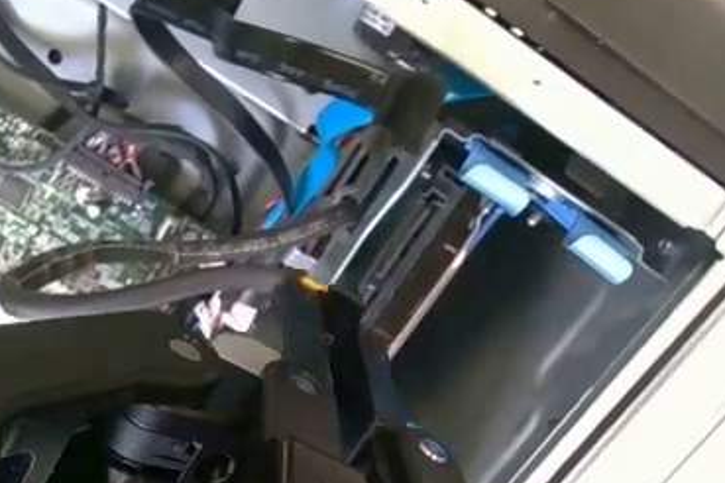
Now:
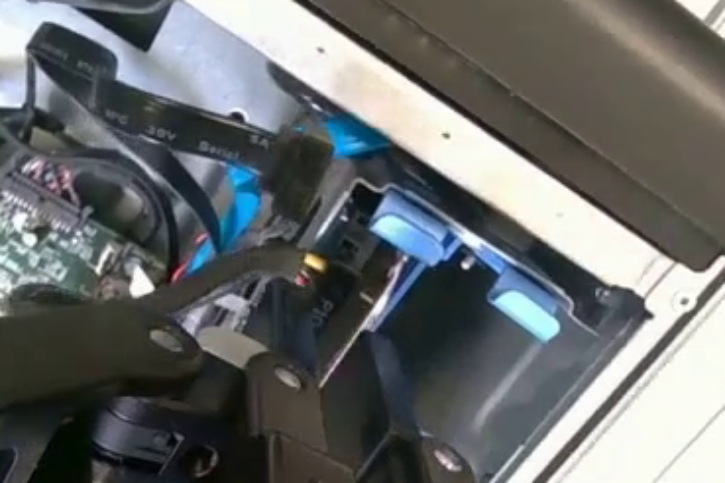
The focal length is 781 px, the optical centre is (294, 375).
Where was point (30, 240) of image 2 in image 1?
[92, 213]
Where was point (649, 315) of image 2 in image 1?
[719, 256]
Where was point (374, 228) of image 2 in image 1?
[464, 177]
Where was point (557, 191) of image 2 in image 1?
[637, 135]
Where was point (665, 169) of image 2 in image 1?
out of view
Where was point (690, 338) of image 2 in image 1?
out of view
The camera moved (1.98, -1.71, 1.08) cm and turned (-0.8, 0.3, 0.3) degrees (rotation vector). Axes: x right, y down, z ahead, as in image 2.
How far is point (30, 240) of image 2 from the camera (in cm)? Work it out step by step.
Same point in image 1: (92, 213)
Lens distortion: small
Without the rotation = (92, 213) rotated by (0.8, -0.3, -0.3) degrees = (86, 202)
Shift in x = 86 - 30 = 56 px
Pixels from centre = 86 - 294 = -208 px
Depth = (focal length · move right - pixels from centre · move ahead) / shift = (781 · 1.98 - (-208) · 1.08) / 56 = (1546.38 - (-224.64)) / 56 = 1771.02 / 56 = 31.6 cm
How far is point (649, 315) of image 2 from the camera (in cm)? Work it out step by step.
Same point in image 1: (719, 256)
Lens distortion: small
Without the rotation = (719, 256) rotated by (0.8, -0.3, -0.3) degrees = (714, 243)
Shift in y = 243 - 315 = -72 px
Pixels from centre = 243 - 375 = -132 px
Depth = (focal length · move down - pixels from centre · move ahead) / shift = (781 · (-1.71) - (-132) · 1.08) / (-72) = (-1335.51 - (-142.56)) / (-72) = -1192.95 / (-72) = 16.6 cm
